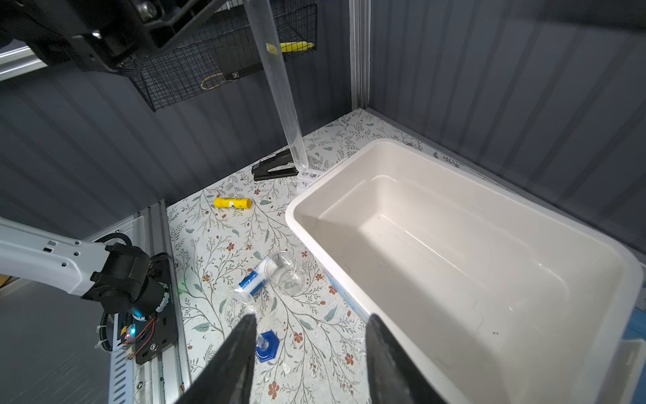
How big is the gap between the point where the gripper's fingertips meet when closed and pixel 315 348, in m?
0.328

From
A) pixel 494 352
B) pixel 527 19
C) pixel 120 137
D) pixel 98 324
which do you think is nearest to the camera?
pixel 494 352

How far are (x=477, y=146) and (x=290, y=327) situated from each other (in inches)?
22.92

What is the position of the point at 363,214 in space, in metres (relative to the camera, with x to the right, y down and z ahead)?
(0.109, 0.035, 0.476)

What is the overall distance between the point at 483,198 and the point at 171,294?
581 millimetres

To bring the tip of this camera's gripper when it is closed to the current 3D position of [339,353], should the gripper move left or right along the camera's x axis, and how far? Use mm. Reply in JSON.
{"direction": "right", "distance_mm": 46}

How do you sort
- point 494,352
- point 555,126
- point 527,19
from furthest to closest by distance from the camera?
point 555,126
point 527,19
point 494,352

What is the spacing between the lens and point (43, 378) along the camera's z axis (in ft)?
1.339

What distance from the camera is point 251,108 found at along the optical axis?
2.195 ft

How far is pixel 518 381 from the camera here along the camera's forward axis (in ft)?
0.758

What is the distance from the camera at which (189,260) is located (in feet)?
1.713

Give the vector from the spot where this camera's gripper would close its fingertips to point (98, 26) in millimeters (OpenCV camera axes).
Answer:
(-113, -137, 27)

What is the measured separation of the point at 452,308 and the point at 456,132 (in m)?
0.427

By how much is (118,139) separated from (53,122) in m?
0.105

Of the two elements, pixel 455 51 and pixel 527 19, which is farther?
pixel 455 51

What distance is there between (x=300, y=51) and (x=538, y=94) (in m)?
0.465

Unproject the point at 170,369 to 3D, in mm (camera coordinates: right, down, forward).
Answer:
(-240, 276, 386)

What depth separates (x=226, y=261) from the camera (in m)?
0.503

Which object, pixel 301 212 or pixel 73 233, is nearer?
pixel 301 212

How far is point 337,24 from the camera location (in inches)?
26.11

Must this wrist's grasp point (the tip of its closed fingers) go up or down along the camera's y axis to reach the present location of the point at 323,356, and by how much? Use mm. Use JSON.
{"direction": "down", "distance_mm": 187}

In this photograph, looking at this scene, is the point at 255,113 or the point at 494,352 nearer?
the point at 494,352

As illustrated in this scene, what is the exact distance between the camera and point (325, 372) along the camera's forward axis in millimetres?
346

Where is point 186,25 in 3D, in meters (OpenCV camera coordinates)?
(-0.072, -0.092, 0.130)

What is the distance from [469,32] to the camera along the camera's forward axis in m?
0.465

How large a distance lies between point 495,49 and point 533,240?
0.363 m

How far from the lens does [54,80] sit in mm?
441
